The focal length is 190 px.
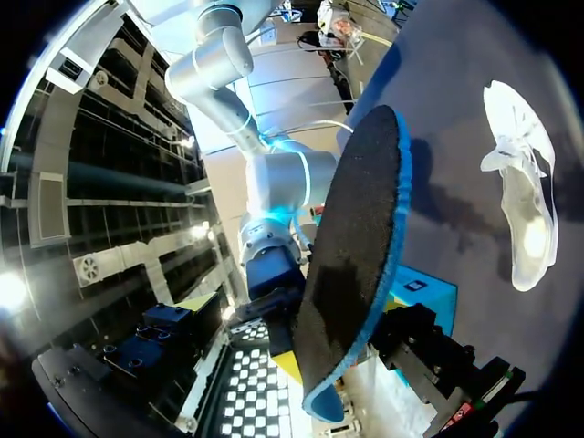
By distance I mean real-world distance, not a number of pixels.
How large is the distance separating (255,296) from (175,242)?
5734 mm

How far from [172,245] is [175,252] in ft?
0.768

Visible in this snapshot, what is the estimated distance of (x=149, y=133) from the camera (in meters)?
3.929

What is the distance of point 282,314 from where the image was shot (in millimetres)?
190

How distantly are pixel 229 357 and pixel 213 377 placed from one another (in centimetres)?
134.2

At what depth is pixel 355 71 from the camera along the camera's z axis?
62.78 inches

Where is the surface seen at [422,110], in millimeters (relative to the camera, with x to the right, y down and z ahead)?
(314, -269, 321)

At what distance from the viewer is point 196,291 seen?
5390 millimetres

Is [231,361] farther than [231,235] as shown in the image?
Yes

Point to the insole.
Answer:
(355, 265)

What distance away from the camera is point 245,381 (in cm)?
529.8

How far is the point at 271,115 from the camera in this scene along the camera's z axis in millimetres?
2011

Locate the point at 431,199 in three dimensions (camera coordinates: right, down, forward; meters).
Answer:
(0.361, -0.062, 0.396)

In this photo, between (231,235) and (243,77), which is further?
(231,235)

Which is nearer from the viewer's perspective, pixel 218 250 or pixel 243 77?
pixel 243 77

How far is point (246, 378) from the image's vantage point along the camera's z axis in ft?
17.851

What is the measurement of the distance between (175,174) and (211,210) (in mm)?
1946

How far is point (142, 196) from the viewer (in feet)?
12.453
